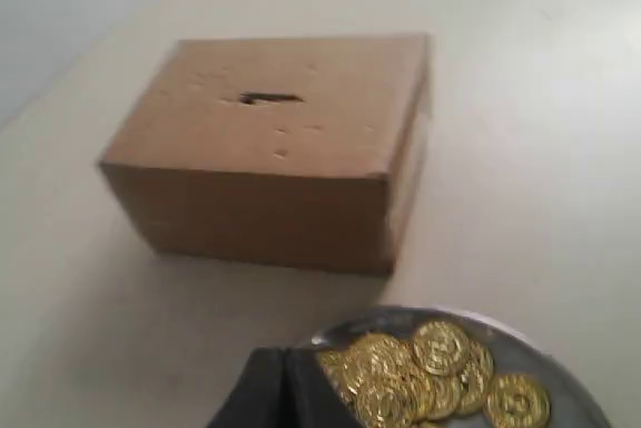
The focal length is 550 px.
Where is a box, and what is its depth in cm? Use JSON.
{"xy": [266, 151], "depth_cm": 32.3}
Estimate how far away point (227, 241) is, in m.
0.379
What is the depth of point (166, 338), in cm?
38.8
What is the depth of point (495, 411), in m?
0.301
